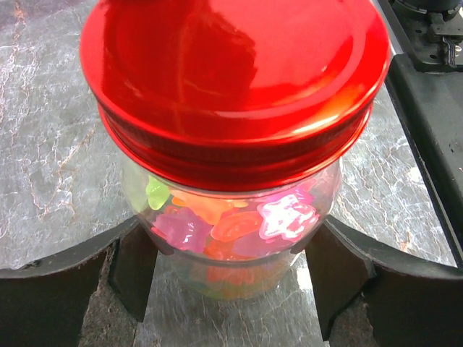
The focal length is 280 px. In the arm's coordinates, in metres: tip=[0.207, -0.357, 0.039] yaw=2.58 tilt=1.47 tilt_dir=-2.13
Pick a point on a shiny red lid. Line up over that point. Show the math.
Shiny red lid: pixel (235, 79)
Going straight down, the gripper lands at: (232, 209)
Error right in the picture: about 0.006 m
Error up in the picture: about -0.026 m, ignoring height (the point only appears above the landing spot because of the viewpoint)
Picture right, in the arm's axes = (cos(yaw), sin(yaw)) = (cos(2.58), sin(2.58)) = (-0.846, 0.533)
Picture up, in the arm's axes = (-sin(yaw), cos(yaw)) = (-0.533, -0.846)
Move = error right * picture right + error up * picture up = 0.006 * (-0.846, 0.533) + (-0.026) * (-0.533, -0.846) = (0.009, 0.025) m
Target = tip + move = (0.207, -0.357) + (0.009, 0.025) = (0.216, -0.332) m
Length of the move = sqrt(0.009^2 + 0.025^2) = 0.027 m
Already lined up (within 0.02 m)? 0.027 >= 0.02, so no
